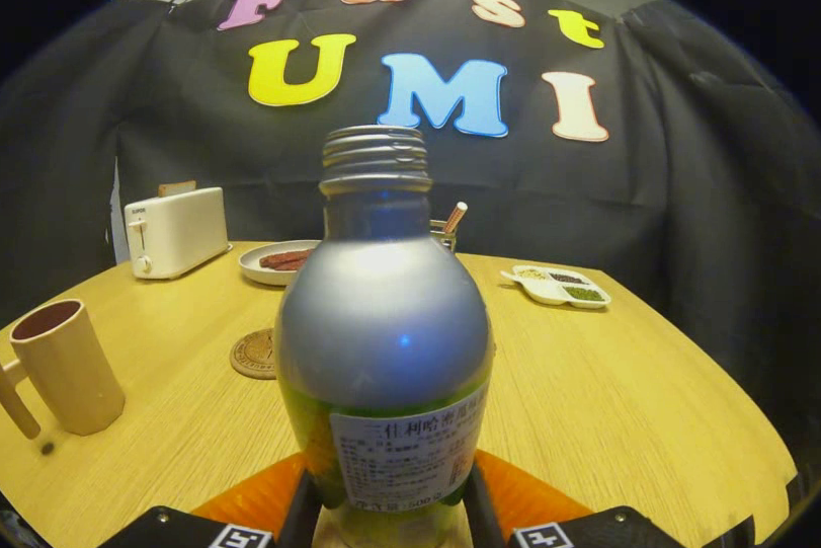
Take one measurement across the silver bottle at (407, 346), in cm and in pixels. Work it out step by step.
True size: about 5.7 cm
Opposite edges: (275, 324), (491, 360)
Size in the image = sqrt((491 - 275)^2 + (360 - 324)^2) = 219 px
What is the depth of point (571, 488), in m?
0.180
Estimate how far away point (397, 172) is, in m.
0.074
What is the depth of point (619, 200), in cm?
61.3
